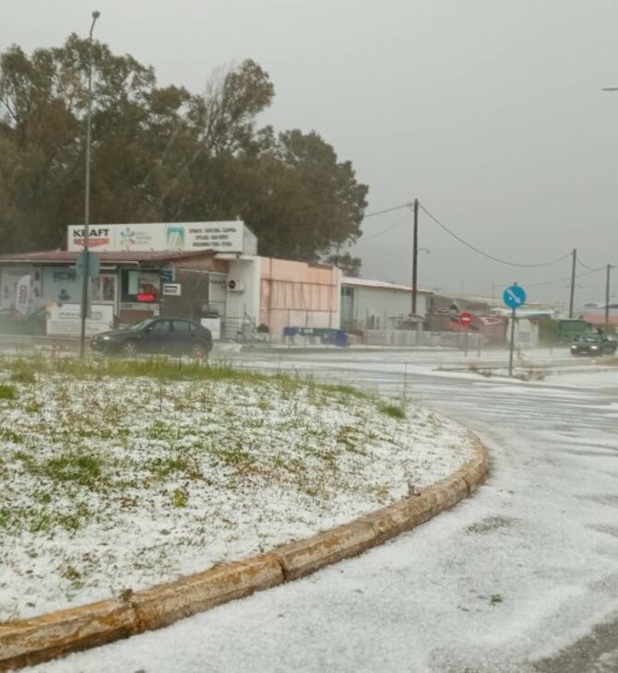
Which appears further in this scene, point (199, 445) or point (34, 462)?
point (199, 445)

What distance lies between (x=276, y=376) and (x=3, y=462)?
9.08m

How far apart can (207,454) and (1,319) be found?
34608 millimetres

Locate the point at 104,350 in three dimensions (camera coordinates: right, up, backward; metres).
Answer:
(-6.22, -0.44, -26.75)

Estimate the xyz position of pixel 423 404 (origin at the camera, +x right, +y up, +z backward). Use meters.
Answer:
(2.12, -1.25, -16.25)

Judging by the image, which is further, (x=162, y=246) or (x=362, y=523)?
(x=162, y=246)

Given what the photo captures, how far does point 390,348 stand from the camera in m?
46.4

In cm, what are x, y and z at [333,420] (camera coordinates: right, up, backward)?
(29, -98, -1024)

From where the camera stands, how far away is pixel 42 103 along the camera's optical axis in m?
56.5

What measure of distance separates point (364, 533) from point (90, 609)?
89.7 inches

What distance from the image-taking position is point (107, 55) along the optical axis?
191ft

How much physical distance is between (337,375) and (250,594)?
17.3 m

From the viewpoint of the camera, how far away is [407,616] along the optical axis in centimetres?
470

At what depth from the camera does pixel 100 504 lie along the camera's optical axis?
5.69 m

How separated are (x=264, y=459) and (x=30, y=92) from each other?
181 feet

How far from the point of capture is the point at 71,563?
468 centimetres

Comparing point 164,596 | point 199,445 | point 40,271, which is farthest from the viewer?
point 40,271

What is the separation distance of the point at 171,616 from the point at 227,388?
304 inches

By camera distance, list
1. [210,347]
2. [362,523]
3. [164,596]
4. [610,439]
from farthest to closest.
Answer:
[210,347] → [610,439] → [362,523] → [164,596]

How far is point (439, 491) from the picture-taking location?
7258mm

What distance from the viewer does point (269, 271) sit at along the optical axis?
45062 mm

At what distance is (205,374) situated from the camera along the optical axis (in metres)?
14.1

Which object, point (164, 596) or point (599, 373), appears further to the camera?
point (599, 373)
